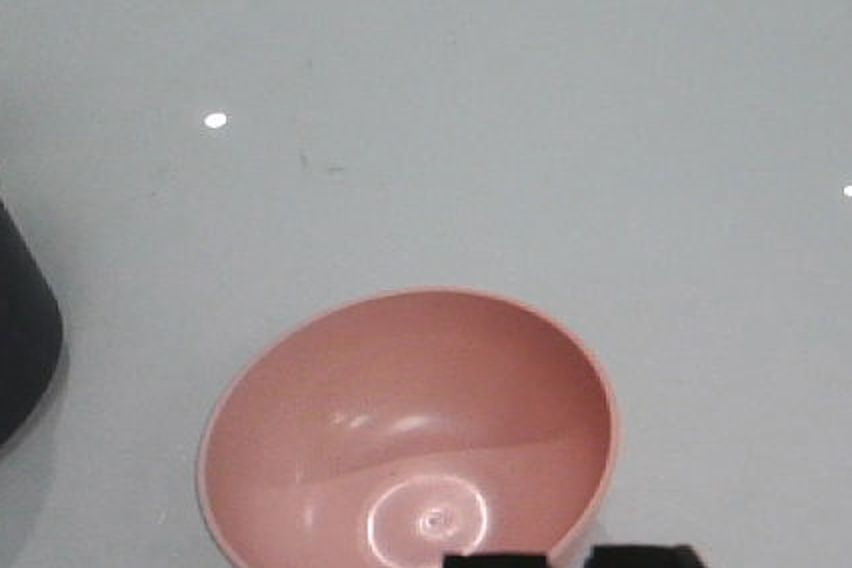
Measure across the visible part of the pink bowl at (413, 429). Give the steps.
Actual size ≈ 13.1 cm
Edges: (209, 524), (604, 376)
Apparent size = √((604 - 209)² + (524 - 376)²) = 422 px
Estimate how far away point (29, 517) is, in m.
0.376
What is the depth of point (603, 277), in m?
0.456
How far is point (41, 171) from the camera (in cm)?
53.0
